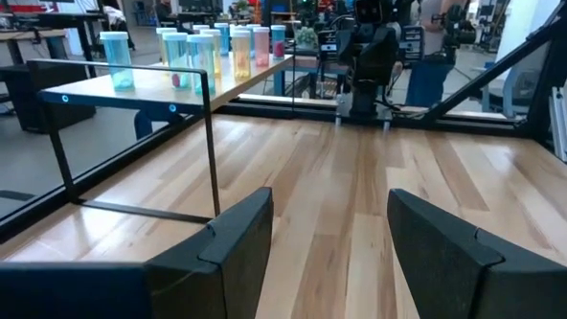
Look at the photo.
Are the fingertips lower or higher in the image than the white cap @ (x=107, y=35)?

Lower.

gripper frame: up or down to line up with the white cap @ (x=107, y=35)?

Up.

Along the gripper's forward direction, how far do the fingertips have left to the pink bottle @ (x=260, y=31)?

About 43.4 cm.

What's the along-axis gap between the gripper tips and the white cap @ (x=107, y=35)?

About 24.6 cm.

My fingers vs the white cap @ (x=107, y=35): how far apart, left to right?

Left 22.2 cm.

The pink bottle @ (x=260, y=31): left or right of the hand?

Left.

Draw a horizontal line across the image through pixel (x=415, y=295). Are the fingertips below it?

No.

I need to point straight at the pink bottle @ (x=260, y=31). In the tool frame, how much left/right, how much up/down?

Left 8.8 cm / up 6.4 cm.

